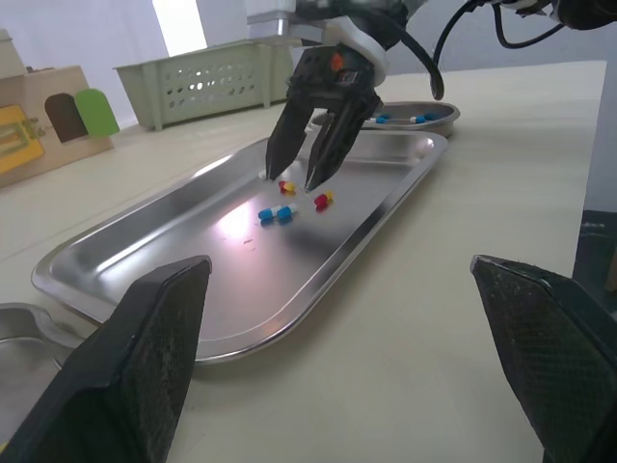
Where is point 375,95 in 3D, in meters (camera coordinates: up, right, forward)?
(0.097, 0.044, 0.275)

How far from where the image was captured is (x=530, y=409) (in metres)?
0.077

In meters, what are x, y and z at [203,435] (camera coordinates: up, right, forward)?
(-0.079, -0.042, 0.142)

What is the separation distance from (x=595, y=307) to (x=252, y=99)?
2.306 ft

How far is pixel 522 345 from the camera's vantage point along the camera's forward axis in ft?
0.260

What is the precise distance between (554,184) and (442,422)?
0.217 meters

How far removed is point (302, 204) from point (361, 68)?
114mm

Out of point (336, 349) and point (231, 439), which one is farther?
point (336, 349)

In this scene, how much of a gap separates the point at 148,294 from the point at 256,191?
11.47 inches

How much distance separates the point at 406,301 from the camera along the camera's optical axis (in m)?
0.194

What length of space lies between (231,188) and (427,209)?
19.3cm

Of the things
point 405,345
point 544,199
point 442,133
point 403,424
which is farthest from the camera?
point 442,133

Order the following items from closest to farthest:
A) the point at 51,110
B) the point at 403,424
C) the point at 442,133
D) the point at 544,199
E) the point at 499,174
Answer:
1. the point at 403,424
2. the point at 544,199
3. the point at 499,174
4. the point at 442,133
5. the point at 51,110

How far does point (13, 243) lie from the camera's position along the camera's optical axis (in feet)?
1.097

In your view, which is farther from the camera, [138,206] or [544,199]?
[138,206]

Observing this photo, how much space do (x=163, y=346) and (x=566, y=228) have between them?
24.0 cm

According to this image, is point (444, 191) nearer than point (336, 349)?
No

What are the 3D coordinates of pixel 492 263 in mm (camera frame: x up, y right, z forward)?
(-8, 43, 92)

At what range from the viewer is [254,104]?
705 millimetres

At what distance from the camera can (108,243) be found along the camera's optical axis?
0.928 ft

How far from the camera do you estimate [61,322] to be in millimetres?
212

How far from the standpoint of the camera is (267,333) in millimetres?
154

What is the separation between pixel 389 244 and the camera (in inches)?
9.48
